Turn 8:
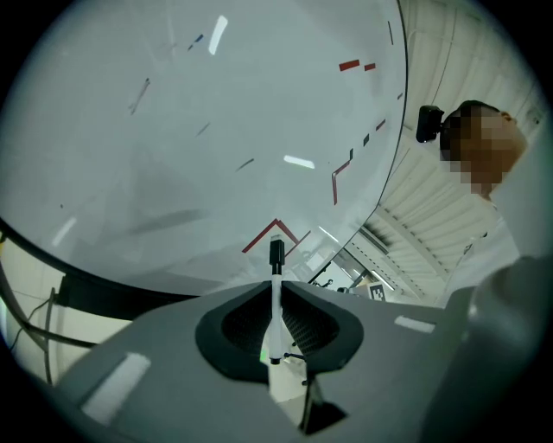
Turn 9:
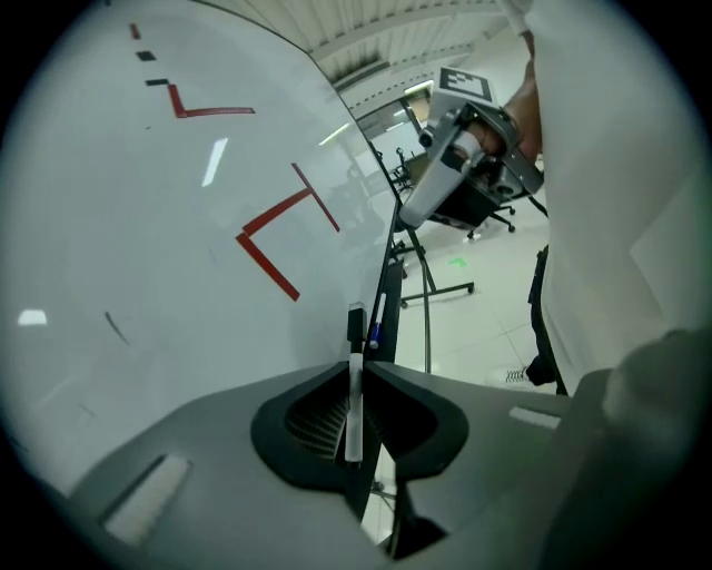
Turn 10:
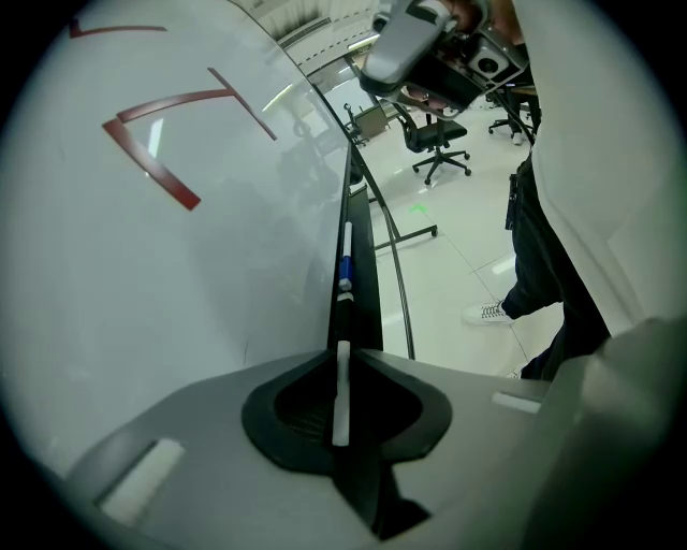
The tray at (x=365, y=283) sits 16 cm from the camera.
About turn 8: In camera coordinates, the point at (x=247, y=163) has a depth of 13 cm.
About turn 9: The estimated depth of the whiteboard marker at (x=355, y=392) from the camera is 10 cm.
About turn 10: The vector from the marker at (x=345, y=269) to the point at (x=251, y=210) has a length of 11 cm.
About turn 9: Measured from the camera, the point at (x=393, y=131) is 374 cm away.
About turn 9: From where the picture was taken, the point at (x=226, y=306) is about 10 cm away.
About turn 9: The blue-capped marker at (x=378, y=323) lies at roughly 27 cm from the camera.
